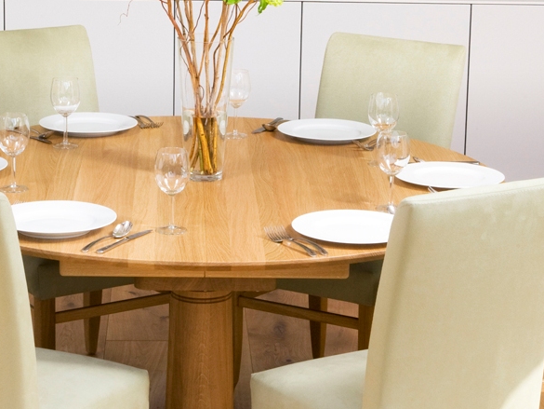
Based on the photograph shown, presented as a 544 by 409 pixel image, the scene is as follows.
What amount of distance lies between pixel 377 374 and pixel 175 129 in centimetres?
131

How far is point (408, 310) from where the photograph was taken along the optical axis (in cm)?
217

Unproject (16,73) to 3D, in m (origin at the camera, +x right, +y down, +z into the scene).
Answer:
(-0.71, -0.36, 3.56)

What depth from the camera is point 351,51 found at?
3.66 meters

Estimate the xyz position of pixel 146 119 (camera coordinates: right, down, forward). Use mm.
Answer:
(-332, -224, 3417)

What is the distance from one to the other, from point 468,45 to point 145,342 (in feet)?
5.03

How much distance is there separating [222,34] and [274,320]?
1371mm

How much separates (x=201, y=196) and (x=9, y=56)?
1.05 meters

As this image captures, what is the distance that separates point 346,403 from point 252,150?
936 mm

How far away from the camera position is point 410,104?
140 inches

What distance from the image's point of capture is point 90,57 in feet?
12.2

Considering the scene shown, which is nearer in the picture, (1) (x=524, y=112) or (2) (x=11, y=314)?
(2) (x=11, y=314)

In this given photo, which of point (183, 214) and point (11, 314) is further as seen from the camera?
point (183, 214)

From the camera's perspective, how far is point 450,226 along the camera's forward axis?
6.95 feet

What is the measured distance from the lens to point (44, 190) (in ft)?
9.08

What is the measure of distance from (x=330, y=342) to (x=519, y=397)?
1492 mm

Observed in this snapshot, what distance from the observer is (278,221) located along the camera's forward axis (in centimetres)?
259

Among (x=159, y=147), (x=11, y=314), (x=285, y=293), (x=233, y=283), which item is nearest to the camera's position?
(x=11, y=314)

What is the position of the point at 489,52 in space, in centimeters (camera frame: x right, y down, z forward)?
(73, -51, 440)

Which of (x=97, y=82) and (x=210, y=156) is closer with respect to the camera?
(x=210, y=156)

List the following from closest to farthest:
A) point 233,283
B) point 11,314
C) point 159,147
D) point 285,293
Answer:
point 11,314, point 233,283, point 159,147, point 285,293

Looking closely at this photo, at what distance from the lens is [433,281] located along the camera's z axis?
2.16 metres

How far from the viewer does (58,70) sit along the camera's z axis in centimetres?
363
